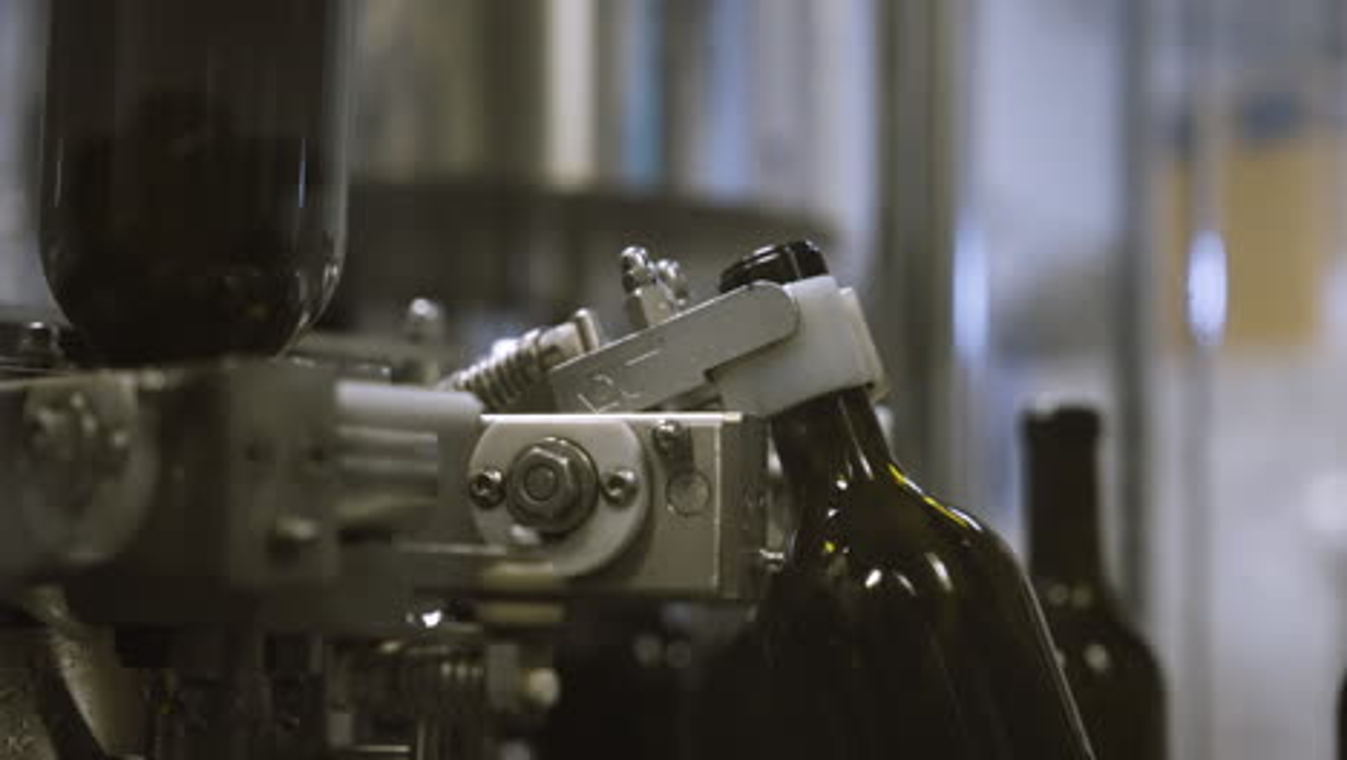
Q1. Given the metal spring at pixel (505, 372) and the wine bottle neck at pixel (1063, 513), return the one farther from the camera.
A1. The wine bottle neck is further.

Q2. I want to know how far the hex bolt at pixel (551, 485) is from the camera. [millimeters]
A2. The camera is 882 millimeters from the hex bolt at pixel (551, 485).

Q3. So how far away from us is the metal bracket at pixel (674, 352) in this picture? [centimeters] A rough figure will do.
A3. The metal bracket at pixel (674, 352) sits about 91 centimeters away.

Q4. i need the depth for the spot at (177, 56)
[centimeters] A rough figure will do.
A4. It's about 84 centimeters away.

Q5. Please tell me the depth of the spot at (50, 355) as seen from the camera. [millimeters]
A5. It's 902 millimeters away.

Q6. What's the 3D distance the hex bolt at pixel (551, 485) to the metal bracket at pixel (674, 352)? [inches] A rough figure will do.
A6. Somewhere around 2 inches.

